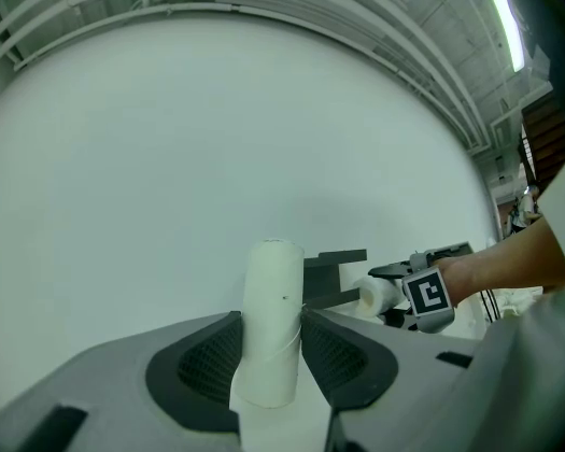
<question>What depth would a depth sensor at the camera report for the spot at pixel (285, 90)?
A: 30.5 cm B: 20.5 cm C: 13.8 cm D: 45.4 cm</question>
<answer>D: 45.4 cm</answer>
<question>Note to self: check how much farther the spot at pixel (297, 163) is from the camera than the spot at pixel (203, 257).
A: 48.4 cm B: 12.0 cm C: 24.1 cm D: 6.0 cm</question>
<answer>B: 12.0 cm</answer>
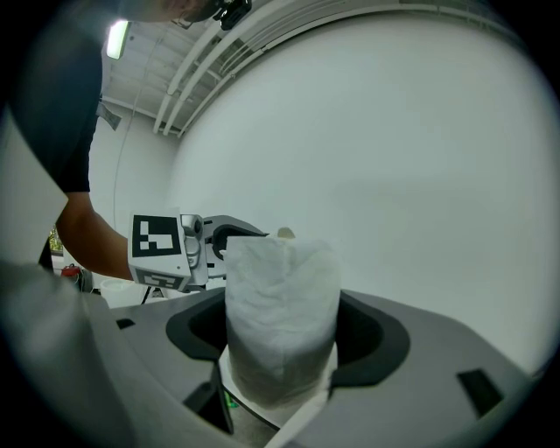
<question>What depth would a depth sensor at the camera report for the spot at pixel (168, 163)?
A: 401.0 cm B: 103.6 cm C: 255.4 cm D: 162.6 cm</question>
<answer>D: 162.6 cm</answer>
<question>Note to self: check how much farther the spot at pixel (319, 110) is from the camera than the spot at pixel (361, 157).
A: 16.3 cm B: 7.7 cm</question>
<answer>B: 7.7 cm</answer>
